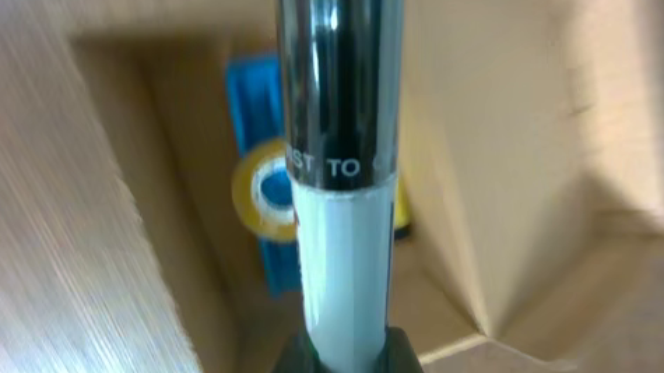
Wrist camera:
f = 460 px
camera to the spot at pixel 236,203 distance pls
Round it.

~25 centimeters

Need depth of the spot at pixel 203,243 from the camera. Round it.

~29 centimeters

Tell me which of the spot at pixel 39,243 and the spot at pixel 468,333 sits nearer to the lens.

The spot at pixel 468,333

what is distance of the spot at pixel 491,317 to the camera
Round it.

~22 centimeters

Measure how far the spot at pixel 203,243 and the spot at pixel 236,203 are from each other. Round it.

~5 centimeters

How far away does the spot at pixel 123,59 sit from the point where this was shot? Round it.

~25 centimeters

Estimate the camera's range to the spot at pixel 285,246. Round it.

~28 centimeters

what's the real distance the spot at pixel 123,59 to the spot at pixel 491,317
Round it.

~23 centimeters

